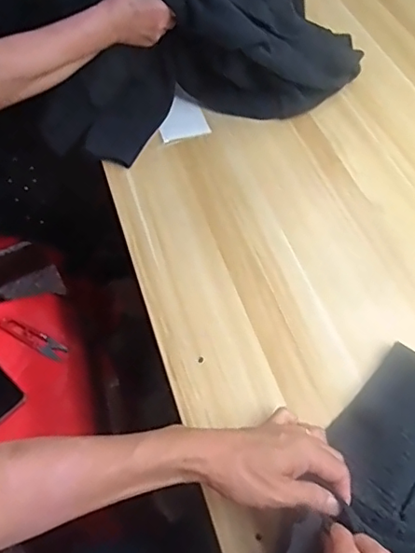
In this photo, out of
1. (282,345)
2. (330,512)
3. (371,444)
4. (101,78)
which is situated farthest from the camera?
(101,78)

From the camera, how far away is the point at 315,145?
78.6 cm

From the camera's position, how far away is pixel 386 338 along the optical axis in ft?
2.061

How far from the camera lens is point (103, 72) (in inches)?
28.45

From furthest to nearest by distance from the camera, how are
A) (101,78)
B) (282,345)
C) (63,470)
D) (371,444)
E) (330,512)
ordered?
(101,78) > (282,345) > (371,444) > (330,512) > (63,470)

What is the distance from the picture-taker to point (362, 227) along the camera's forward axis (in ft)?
2.324

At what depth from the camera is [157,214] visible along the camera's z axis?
0.689 meters

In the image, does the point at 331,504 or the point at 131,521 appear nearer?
the point at 331,504

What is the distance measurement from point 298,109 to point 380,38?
0.946ft

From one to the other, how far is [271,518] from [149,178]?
1.424ft

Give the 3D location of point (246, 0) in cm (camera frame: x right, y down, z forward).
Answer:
(5.3, -37.6, 69.7)

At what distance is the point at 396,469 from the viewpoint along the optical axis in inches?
21.69

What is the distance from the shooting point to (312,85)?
2.666 feet

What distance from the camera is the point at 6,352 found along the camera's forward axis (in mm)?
833

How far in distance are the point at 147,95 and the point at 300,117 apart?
240mm

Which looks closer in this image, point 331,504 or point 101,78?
point 331,504

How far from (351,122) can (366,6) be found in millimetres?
359

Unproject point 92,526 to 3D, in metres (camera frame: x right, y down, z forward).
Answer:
(-0.128, 0.278, 0.647)

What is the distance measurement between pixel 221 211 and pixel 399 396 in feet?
1.014

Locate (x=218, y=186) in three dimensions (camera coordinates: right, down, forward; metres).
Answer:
(0.015, -0.123, 0.727)

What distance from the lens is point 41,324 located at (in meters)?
0.858

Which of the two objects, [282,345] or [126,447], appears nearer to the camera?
[126,447]

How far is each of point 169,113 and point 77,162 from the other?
6.20 inches
